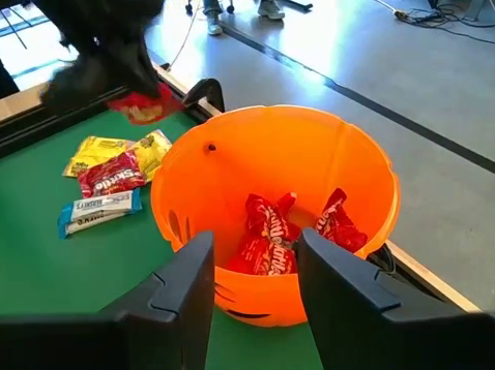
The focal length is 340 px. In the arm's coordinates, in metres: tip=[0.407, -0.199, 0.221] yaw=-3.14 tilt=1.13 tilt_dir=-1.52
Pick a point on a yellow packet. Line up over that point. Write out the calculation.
Yellow packet: at (151, 148)
Where the gripper would land: below the picture
Error right in the picture: about -0.138 m
Error up in the picture: about 0.300 m
Picture right, in the arm's axes = (cos(yaw), sin(yaw)) = (cos(-3.14), sin(-3.14)) = (-1.000, -0.002)
Picture up, in the arm's axes = (-sin(yaw), cos(yaw)) = (0.002, -1.000)
Move = error right * picture right + error up * picture up = -0.138 * (-1.000, -0.002) + 0.300 * (0.002, -1.000) = (0.139, -0.300) m
Target = tip + move = (0.407, -0.199) + (0.139, -0.300) = (0.546, -0.499) m
Length of the move = sqrt(0.139^2 + (-0.300)^2) = 0.331 m
Lined up before moving (within 0.02 m)? 0.331 >= 0.02, so no
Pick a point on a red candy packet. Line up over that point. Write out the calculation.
Red candy packet: at (112, 177)
Where the gripper would land: below the picture
Error right in the picture: about -0.182 m
Error up in the picture: about 0.247 m
Picture right, in the arm's axes = (cos(yaw), sin(yaw)) = (cos(-3.14), sin(-3.14)) = (-1.000, -0.002)
Picture up, in the arm's axes = (-sin(yaw), cos(yaw)) = (0.002, -1.000)
Move = error right * picture right + error up * picture up = -0.182 * (-1.000, -0.002) + 0.247 * (0.002, -1.000) = (0.182, -0.247) m
Target = tip + move = (0.407, -0.199) + (0.182, -0.247) = (0.589, -0.446) m
Length of the move = sqrt(0.182^2 + (-0.247)^2) = 0.307 m
Lined up before moving (within 0.02 m)? 0.307 >= 0.02, so no
